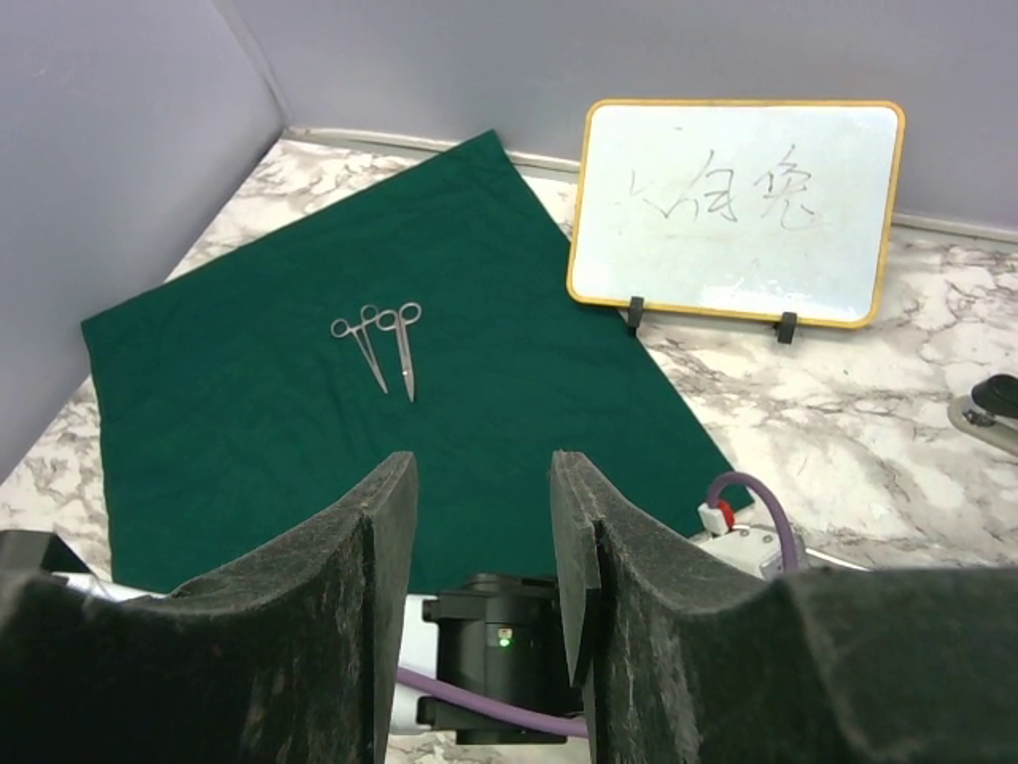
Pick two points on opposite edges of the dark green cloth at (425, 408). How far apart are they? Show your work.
Physical size ≈ 58.0 cm
Edge pixels: (114, 555), (619, 318)
Size in the image = √((619 − 114)² + (555 − 318)²) = 558 px
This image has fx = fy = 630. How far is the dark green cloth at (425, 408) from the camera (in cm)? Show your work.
Depth = focal length × physical size ÷ size in the image = 630 × 58.0 ÷ 558 = 65.5 cm
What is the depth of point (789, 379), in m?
0.603
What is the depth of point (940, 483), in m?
0.529
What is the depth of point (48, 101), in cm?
69.6
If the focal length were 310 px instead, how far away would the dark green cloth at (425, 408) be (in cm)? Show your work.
Depth = focal length × physical size ÷ size in the image = 310 × 58.0 ÷ 558 = 32.2 cm
